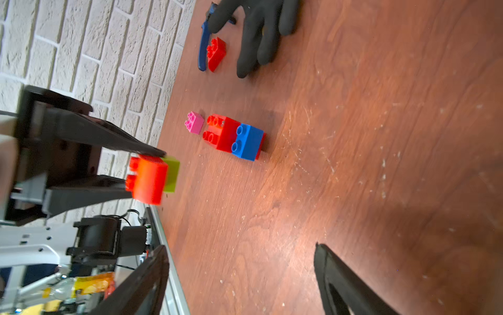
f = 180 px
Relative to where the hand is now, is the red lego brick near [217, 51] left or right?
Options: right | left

left

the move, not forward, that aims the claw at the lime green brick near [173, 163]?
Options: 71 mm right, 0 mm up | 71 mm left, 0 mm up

71 mm left, 0 mm up

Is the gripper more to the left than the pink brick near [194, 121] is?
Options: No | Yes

No

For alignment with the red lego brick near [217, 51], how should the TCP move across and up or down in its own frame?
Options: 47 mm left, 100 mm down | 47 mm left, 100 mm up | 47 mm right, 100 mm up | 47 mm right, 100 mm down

47 mm left, 100 mm up

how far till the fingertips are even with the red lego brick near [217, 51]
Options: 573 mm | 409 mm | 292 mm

292 mm

